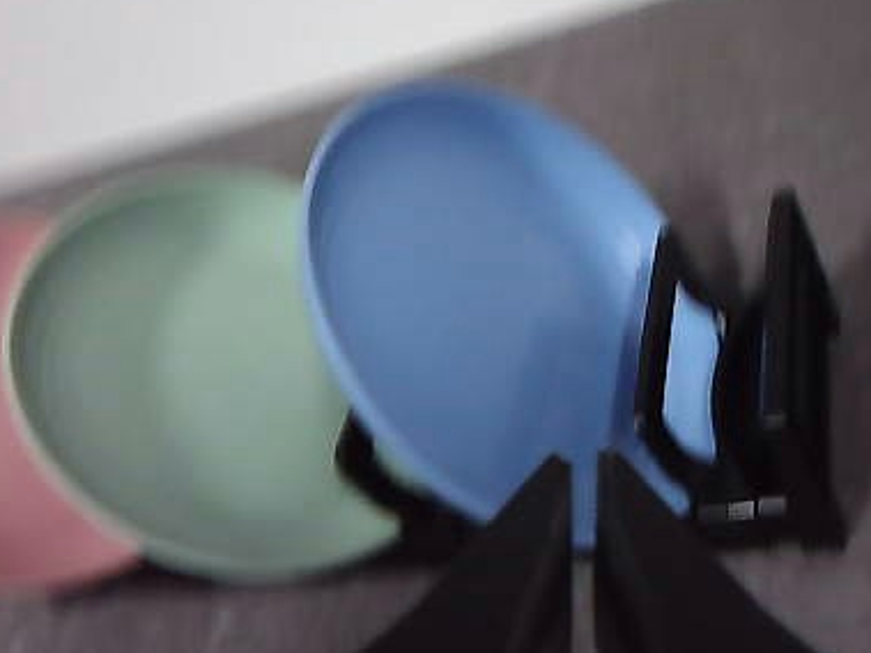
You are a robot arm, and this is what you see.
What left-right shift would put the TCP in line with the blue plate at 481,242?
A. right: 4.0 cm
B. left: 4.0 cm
B
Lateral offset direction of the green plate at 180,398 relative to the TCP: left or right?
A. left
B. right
A
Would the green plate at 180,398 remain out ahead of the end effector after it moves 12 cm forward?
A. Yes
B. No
A
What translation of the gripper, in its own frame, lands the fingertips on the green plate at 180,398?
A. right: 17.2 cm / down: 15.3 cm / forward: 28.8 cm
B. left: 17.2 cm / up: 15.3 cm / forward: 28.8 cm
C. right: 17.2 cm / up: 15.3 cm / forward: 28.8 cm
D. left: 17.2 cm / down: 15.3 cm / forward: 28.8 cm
D
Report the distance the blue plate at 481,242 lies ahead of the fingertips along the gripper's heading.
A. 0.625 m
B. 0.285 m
B
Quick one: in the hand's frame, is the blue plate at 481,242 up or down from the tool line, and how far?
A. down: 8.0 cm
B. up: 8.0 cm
A
